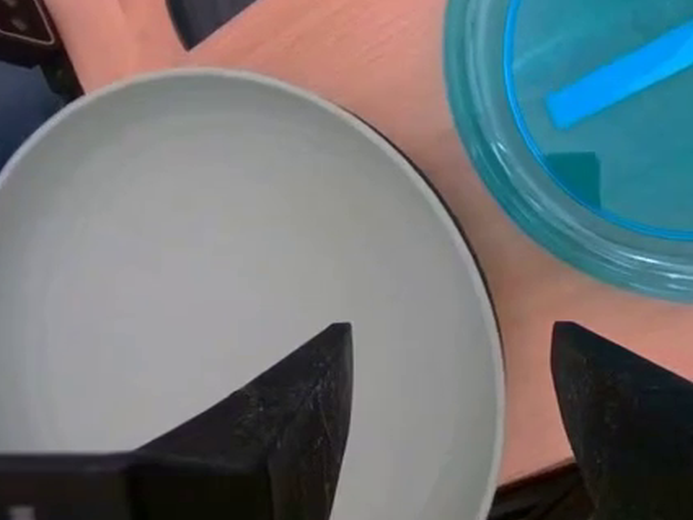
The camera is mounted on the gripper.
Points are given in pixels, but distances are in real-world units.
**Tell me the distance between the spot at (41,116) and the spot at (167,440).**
around 44 centimetres

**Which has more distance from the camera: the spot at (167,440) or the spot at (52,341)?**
the spot at (52,341)

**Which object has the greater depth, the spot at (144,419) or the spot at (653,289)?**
the spot at (144,419)

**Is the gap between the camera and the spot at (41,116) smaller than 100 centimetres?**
yep

